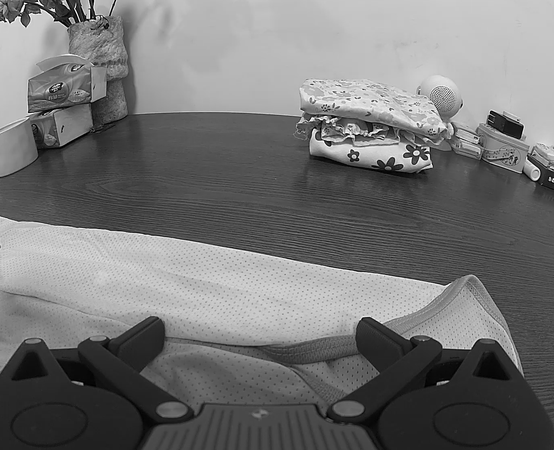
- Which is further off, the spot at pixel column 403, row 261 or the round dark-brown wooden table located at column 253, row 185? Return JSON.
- {"result": "round dark-brown wooden table located at column 253, row 185"}
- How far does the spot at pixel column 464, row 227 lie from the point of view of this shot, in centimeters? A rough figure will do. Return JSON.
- {"result_cm": 26}
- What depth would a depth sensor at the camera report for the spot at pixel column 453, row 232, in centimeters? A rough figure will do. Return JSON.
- {"result_cm": 25}
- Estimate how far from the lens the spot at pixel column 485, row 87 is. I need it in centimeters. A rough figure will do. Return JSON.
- {"result_cm": 45}
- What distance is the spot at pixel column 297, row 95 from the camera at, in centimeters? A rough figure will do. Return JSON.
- {"result_cm": 56}
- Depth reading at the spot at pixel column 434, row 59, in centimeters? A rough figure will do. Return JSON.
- {"result_cm": 46}
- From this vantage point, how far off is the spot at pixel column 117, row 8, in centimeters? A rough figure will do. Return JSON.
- {"result_cm": 49}
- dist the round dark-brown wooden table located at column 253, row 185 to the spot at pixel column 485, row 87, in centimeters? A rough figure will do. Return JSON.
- {"result_cm": 52}
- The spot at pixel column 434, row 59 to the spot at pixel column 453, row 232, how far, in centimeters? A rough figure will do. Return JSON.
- {"result_cm": 41}
